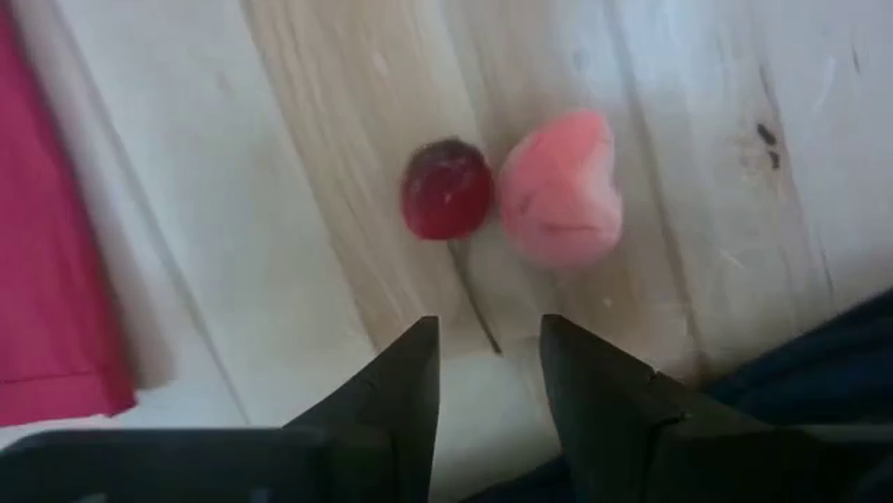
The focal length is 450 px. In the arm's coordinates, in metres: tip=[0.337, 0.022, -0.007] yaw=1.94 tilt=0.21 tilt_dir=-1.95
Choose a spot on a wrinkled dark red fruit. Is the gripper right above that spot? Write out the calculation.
Wrinkled dark red fruit: at (448, 179)
Spot straight below the gripper: (492, 324)
Gap right in the image ≈ -0.010 m
Gap up in the image ≈ 0.036 m
Image right, in the arm's axes = (cos(yaw), sin(yaw)) = (cos(1.94), sin(1.94)) = (-0.361, 0.933)
Image up, in the arm's axes = (-sin(yaw), cos(yaw)) = (-0.933, -0.361)
Move = gap right × image right + gap up × image up = -0.010 × (-0.361, 0.933) + 0.036 × (-0.933, -0.361) = (-0.030, -0.022) m
Target = tip + move = (0.337, 0.022) + (-0.030, -0.022) = (0.307, 0.000) m
Length of the move = √((-0.030)² + (-0.022)²) = 0.037 m
Lined up (within 0.02 m)? 0.037 ≥ 0.02, so no
